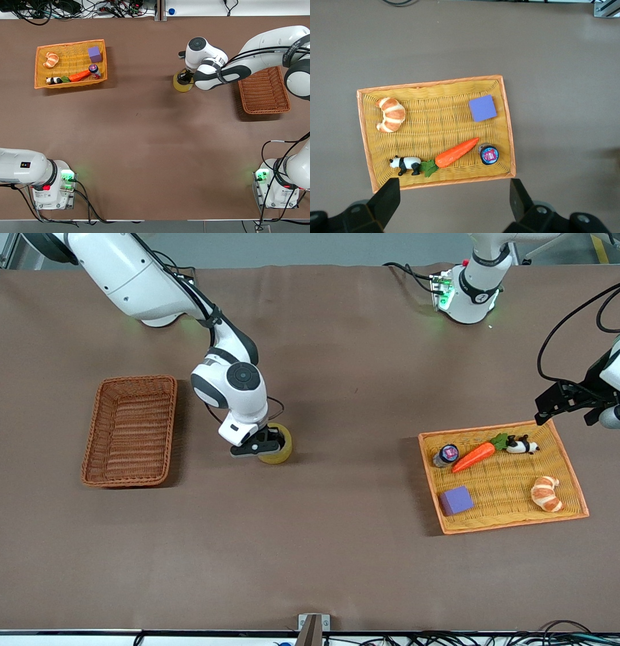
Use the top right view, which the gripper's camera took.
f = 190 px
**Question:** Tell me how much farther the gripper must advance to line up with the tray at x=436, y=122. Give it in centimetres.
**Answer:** The forward offset of the tray at x=436, y=122 from the gripper's fingertips along the approach axis is 40.2 cm.

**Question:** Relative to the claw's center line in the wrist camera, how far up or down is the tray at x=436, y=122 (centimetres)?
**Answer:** The vertical component of the tray at x=436, y=122's offset from the gripper axis, in the wrist image, is 1.7 cm up.

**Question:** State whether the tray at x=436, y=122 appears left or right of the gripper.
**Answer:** To line up with the tray at x=436, y=122, the gripper must shift left.

